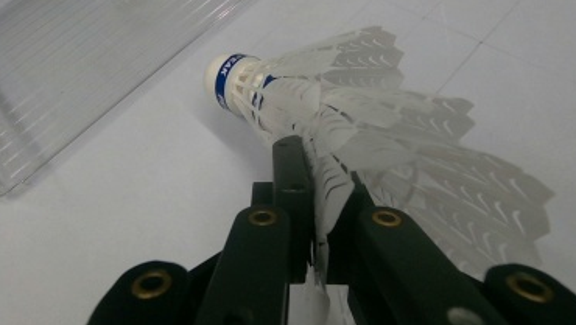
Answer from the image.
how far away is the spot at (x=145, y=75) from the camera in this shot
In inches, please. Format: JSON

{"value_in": 7.3}

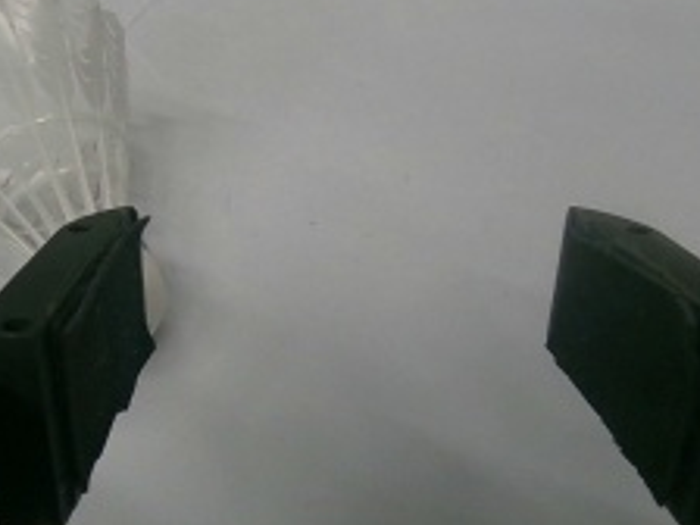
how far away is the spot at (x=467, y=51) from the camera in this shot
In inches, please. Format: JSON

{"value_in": 7.8}

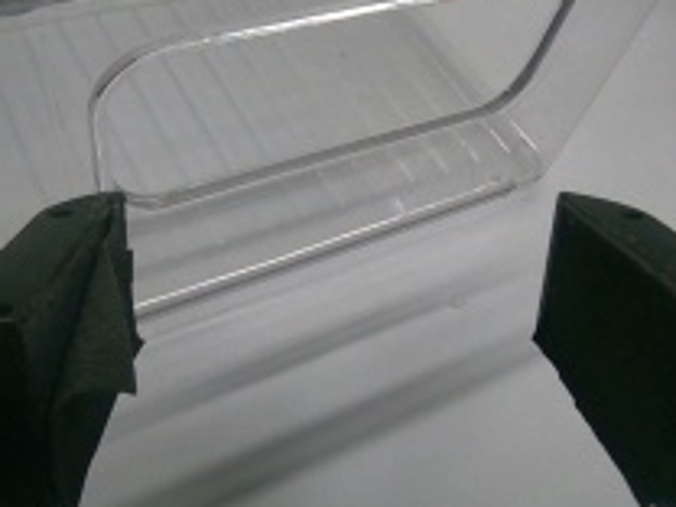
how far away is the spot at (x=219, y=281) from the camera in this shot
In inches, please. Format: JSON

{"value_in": 6.2}

